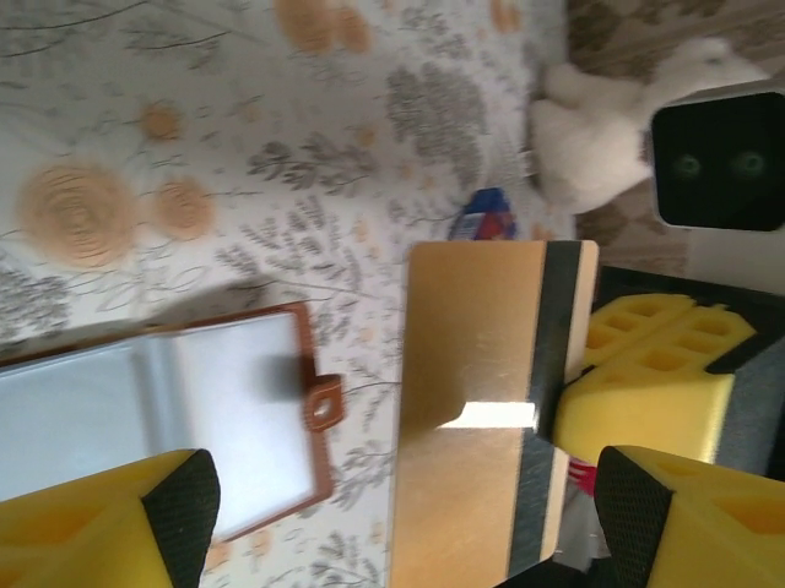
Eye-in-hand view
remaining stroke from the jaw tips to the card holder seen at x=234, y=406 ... 10 centimeters
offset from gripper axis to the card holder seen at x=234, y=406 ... left by 7 centimeters, down by 7 centimeters
